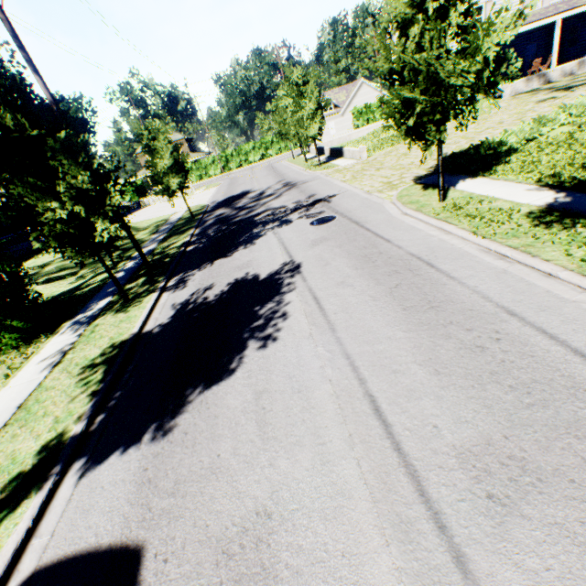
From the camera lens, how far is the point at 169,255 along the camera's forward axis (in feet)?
45.0

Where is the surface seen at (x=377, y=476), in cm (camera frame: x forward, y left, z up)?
(325, -94, -204)

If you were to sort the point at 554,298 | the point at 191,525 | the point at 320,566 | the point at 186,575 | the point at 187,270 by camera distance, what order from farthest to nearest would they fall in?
the point at 187,270, the point at 554,298, the point at 191,525, the point at 186,575, the point at 320,566

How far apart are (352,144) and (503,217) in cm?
2858

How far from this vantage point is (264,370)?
207 inches

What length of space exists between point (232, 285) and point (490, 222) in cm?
718

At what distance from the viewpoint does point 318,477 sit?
11.2ft

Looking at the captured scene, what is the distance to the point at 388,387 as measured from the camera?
4.20m

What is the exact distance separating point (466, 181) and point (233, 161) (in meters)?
48.2

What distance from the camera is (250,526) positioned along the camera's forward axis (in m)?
3.19

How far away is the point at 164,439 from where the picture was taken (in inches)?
181

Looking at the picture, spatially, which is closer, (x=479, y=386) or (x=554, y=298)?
(x=479, y=386)

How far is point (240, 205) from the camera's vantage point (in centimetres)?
2036

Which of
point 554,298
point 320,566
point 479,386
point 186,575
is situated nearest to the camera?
point 320,566

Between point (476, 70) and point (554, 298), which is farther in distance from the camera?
point (476, 70)

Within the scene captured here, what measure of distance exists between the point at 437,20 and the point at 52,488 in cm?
1218

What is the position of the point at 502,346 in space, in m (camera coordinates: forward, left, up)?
(4.25, -3.04, -0.78)

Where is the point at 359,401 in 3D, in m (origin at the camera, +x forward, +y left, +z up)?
(4.14, -0.94, -1.53)

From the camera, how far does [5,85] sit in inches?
269

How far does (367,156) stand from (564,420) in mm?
23178

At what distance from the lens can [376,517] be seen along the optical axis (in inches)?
116

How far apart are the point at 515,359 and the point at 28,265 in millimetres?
25793
